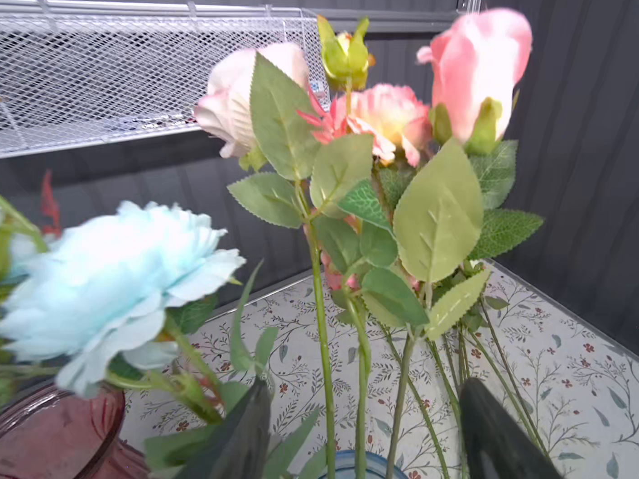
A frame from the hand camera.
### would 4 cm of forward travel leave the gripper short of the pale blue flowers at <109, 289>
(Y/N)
N

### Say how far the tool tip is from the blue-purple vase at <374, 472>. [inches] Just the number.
5.9

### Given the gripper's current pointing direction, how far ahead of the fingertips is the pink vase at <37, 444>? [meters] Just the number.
0.079

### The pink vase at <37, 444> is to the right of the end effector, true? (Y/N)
N

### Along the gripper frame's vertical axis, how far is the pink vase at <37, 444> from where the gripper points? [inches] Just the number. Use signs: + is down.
6.3

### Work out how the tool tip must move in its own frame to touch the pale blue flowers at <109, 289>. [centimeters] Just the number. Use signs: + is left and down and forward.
8.4, -2.4, 2.0

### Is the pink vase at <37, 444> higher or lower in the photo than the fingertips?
lower

